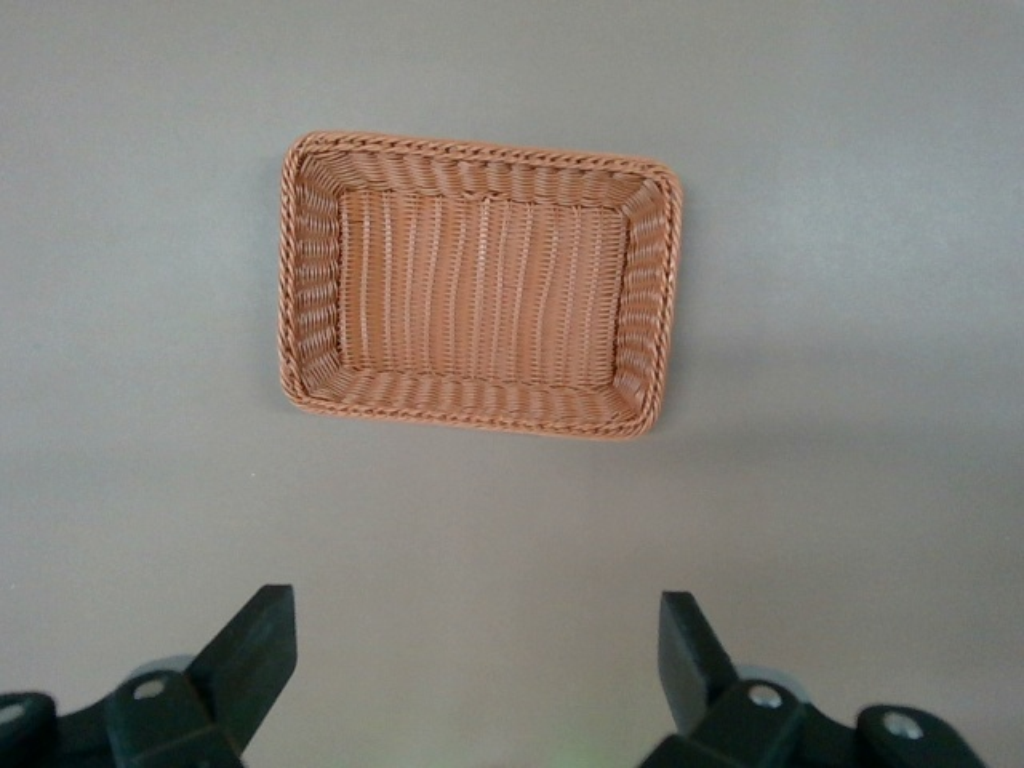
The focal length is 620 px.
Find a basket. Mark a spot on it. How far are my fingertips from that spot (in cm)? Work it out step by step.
Where the fingertips would meet: at (478, 625), depth ≈ 16.4 cm
Basket: at (485, 287), depth ≈ 59.7 cm
Ahead = object depth − fingertip depth = 59.7 − 16.4 = 43.3 cm
Right of the fingertips ≈ -2.0 cm
Down from the fingertips ≈ -16.2 cm
Distance = √(ahead² + right² + down²) = √(43.3² + (-2.0)² + (-16.2)²) = 46.3 cm
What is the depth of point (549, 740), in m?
0.678
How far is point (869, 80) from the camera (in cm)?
56.7
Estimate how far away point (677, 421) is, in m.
0.620
